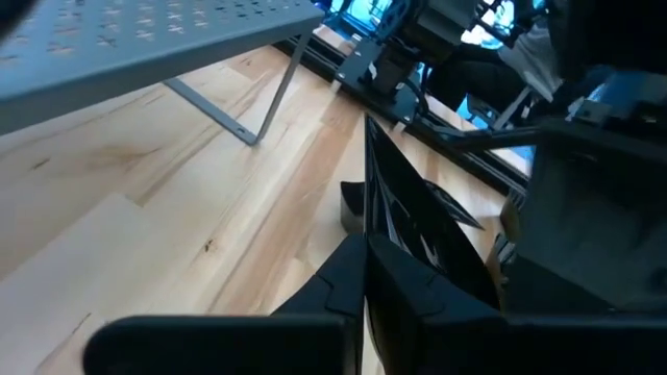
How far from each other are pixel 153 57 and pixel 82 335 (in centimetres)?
14.7

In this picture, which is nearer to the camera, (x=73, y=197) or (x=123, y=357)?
(x=123, y=357)

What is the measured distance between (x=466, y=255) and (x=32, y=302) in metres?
0.210

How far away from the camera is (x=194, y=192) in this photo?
0.259m

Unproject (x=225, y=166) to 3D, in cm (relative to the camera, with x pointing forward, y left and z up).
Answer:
(29.0, 9.5, 2.1)

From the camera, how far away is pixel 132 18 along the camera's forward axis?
5.26 inches

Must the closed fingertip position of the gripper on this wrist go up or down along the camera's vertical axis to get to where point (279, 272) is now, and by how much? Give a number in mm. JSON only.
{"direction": "down", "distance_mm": 41}

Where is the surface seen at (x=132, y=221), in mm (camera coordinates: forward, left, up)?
(222, 134, -20)

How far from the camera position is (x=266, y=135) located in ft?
1.118

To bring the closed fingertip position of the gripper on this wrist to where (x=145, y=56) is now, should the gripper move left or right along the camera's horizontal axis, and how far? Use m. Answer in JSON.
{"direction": "left", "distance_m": 0.080}

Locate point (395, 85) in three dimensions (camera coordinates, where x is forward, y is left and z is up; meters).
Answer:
(0.473, -0.084, 0.148)

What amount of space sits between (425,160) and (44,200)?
404 mm

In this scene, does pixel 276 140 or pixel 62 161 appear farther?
pixel 276 140

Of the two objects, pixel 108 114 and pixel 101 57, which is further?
pixel 108 114

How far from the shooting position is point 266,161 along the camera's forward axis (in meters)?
0.316

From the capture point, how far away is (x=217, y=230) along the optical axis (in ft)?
0.812

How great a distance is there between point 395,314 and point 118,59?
0.121 meters

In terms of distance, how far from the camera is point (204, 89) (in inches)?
13.44

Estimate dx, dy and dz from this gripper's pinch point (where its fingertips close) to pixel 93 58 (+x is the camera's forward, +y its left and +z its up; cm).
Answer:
(0.1, 9.0, 6.3)

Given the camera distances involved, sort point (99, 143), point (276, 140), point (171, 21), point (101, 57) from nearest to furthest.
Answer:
point (101, 57) < point (171, 21) < point (99, 143) < point (276, 140)

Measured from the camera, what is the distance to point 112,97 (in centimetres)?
11.7

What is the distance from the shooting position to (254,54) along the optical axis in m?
0.430

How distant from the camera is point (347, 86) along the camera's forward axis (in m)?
0.462

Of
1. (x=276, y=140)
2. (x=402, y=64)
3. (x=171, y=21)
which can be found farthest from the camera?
(x=402, y=64)

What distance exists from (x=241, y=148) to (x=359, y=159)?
0.139 metres

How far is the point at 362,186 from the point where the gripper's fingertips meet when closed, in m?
0.200

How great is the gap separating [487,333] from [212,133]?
30.6 cm
